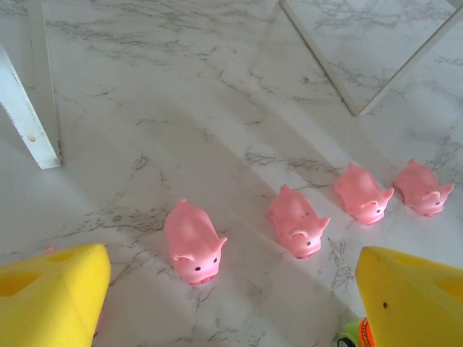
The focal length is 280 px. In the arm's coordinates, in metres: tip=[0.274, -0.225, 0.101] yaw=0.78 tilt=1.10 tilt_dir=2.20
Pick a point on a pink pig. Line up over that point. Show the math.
Pink pig: pixel (195, 245)
Going straight down, the gripper lands at: (192, 298)
Gap right in the image: about -0.004 m
Gap up in the image: about 0.024 m
Image right, in the arm's axes = (cos(yaw), sin(yaw)) = (cos(0.78), sin(0.78)) = (0.711, 0.703)
Image up, in the arm's axes = (-sin(yaw), cos(yaw)) = (-0.703, 0.711)
Move = gap right * image right + gap up * image up = -0.004 * (0.711, 0.703) + 0.024 * (-0.703, 0.711) = (-0.020, 0.014) m
Goal = tip + move = (0.274, -0.225) + (-0.020, 0.014) = (0.254, -0.211) m
Distance to move = sqrt((-0.020)^2 + 0.014^2) = 0.024 m
Lined up before moving (within 0.02 m)? 0.024 >= 0.02, so no
